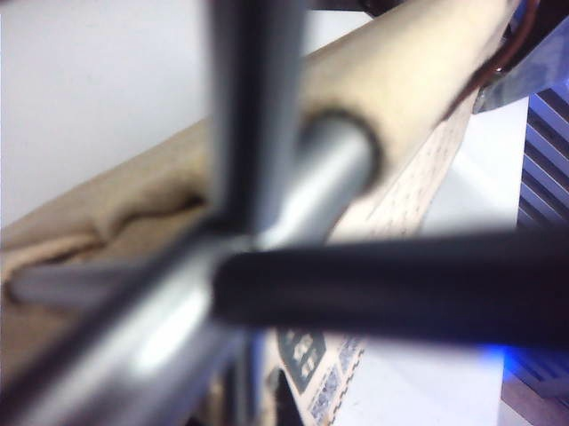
greater camera distance (the point at (32, 195), the point at (136, 114)) - The point at (136, 114).
estimated depth of the point at (61, 17) - 21.2 centimetres.
distant one of the point at (198, 31), the point at (50, 68) - The point at (198, 31).
the point at (41, 59) depth (from camera) - 19.4 centimetres.
measured depth of the point at (418, 405) - 20.4 centimetres.
the point at (50, 68) ↔ the point at (32, 195) distance - 7.0 centimetres.
